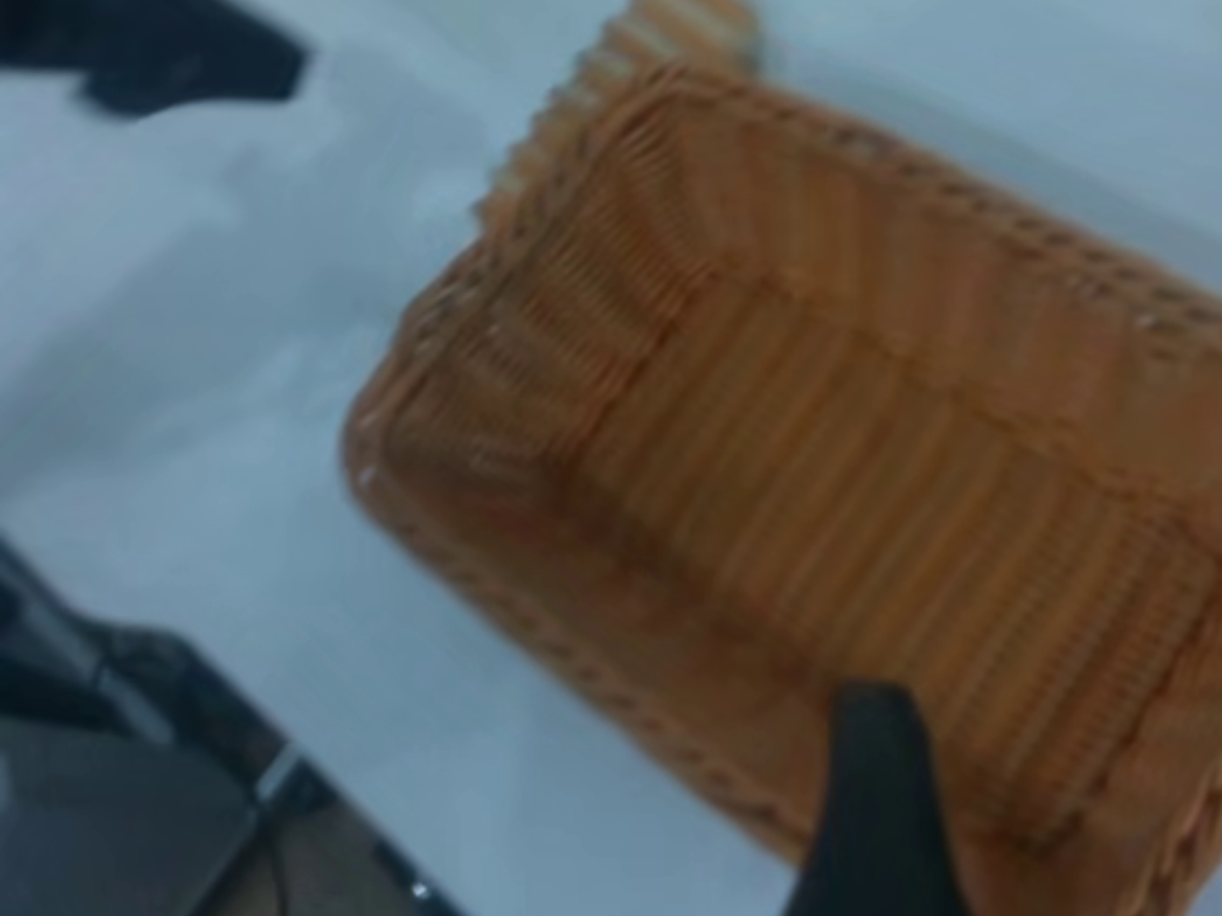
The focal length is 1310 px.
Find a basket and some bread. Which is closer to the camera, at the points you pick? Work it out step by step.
Basket: pixel (863, 477), depth: about 47.2 cm
Bread: pixel (647, 37), depth: about 52.3 cm
Depths: 47.2 < 52.3
Answer: basket
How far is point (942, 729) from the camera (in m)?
0.439
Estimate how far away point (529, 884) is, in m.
0.468
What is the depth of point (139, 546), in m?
0.548
